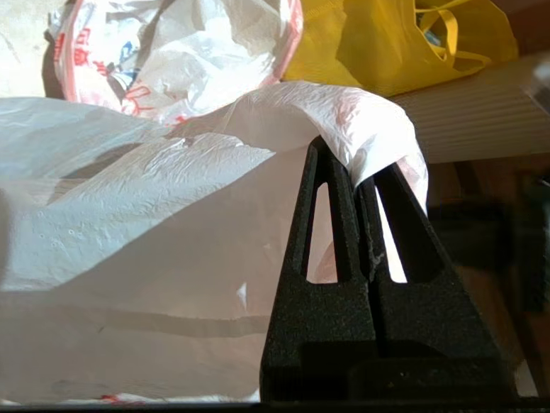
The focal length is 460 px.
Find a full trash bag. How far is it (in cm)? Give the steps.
Location: (176, 30)
Edge pixels: (55, 40), (302, 25)
Size in pixels = √((302 - 55)² + (40 - 25)²) = 247 px
Actual size ≈ 31.8 cm
Distance = focal length × actual size / size in pixels = 460 × 31.8 / 247 = 59.2 cm
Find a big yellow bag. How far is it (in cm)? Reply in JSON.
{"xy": [403, 9], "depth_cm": 60.5}
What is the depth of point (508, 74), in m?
0.637
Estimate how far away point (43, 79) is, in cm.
68.3
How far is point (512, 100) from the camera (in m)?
0.627
